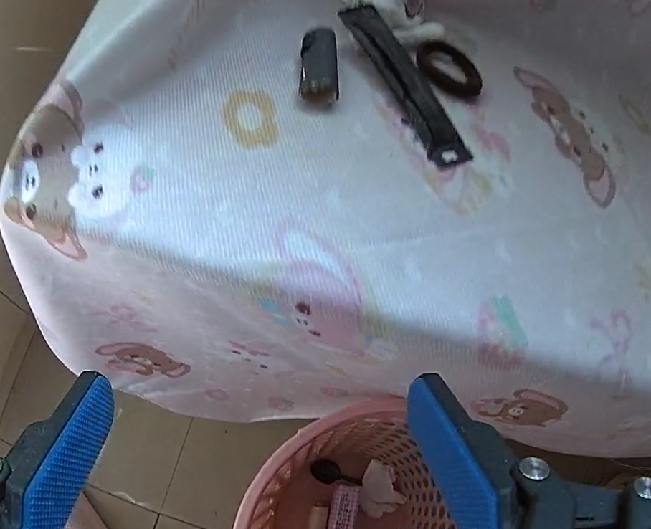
> Determine the distance from the crumpled tissue seen at (380, 494) to the surface at (490, 370). Measure in centimeters. Format: JSON
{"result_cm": 40.5}
> What's the depth to the black strip seen at (405, 89)? Measure in centimeters. Format: JSON
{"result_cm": 19.2}
